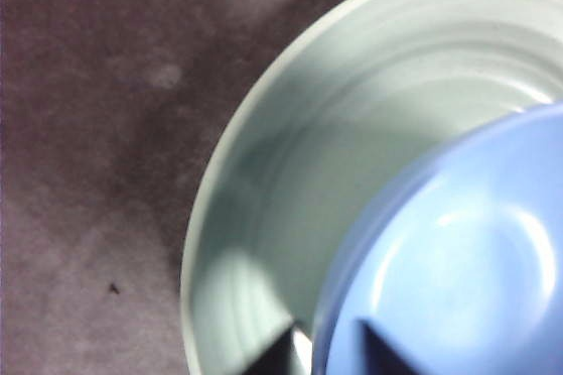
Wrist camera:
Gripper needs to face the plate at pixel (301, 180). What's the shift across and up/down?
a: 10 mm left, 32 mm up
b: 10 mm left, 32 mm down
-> a
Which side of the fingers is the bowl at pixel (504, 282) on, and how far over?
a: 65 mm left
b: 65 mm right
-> b
